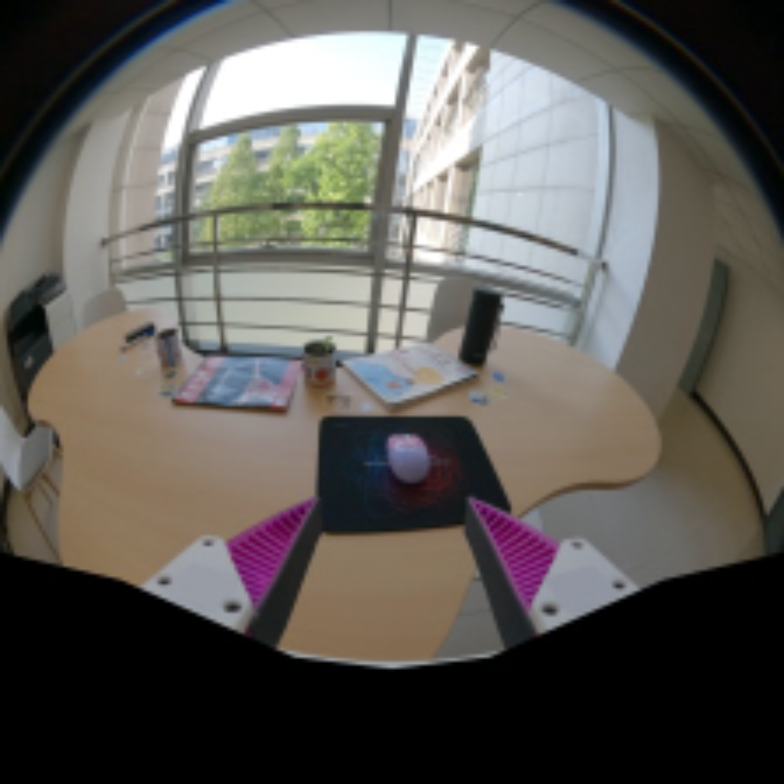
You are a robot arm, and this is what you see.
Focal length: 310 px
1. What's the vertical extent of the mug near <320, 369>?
approximately 3.3 inches
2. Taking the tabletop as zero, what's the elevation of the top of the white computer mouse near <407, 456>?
approximately 1.7 inches
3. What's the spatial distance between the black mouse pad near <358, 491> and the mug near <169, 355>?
approximately 24.2 inches
